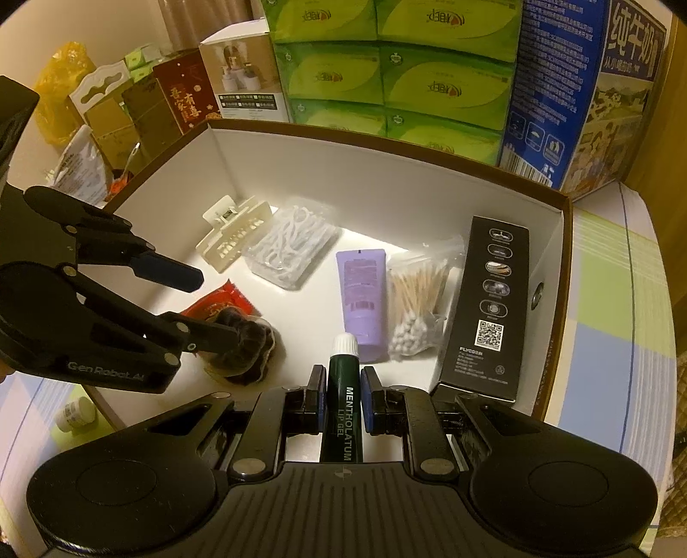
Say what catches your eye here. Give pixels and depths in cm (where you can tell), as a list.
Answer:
- bagged brown hair scrunchie (245,343)
- blue milk carton (570,86): 18.5 cm
- dark green lip gel tube (341,399): 11.9 cm
- red packet (214,303): 26.8 cm

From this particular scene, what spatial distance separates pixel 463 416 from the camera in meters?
0.08

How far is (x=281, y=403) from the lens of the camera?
8.7 centimetres

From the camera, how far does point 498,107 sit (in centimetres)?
24.9

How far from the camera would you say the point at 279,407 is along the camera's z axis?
0.09m

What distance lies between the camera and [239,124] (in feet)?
0.87

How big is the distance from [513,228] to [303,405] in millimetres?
186

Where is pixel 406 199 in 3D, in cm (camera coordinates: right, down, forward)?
(5.1, -7.6, 24.6)

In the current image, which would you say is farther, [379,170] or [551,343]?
[379,170]

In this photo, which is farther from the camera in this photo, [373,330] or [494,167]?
[373,330]

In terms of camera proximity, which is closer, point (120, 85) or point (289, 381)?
point (289, 381)

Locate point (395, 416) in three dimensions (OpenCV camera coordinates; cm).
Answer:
(1.6, 3.8, 9.4)

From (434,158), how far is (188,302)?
0.26 m

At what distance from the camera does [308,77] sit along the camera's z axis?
0.31 metres

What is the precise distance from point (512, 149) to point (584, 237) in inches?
5.18

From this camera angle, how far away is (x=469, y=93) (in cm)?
25.2

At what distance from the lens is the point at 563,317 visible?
0.12 metres

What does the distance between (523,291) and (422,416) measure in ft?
0.44
